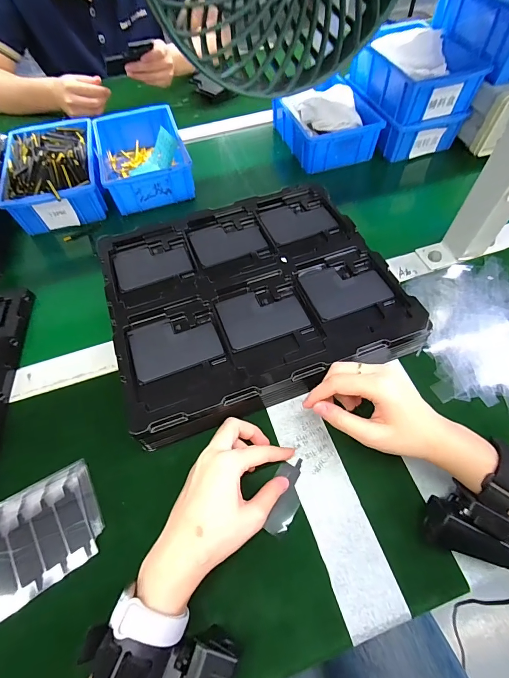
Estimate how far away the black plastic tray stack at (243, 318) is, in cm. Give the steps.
Edges: (124, 396), (428, 314)
Physical size: about 38.5 cm
Size in the image = sqrt((428 - 124)^2 + (396 - 314)^2) = 315 px
Focal length: about 330 px
Depth = focal length * physical size / size in the image = 330 * 38.5 / 315 = 40.3 cm
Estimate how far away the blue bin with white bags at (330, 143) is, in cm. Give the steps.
Edges: (288, 149), (377, 113)
Physical size: about 17.1 cm
Size in the image = sqrt((377 - 288)^2 + (149 - 113)^2) = 96 px
Depth = focal length * physical size / size in the image = 330 * 17.1 / 96 = 58.8 cm
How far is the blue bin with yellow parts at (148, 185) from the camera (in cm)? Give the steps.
Edges: (132, 110), (153, 209)
Physical size: about 17.3 cm
Size in the image = sqrt((153 - 132)^2 + (209 - 110)^2) = 101 px
Depth = focal length * physical size / size in the image = 330 * 17.3 / 101 = 56.5 cm
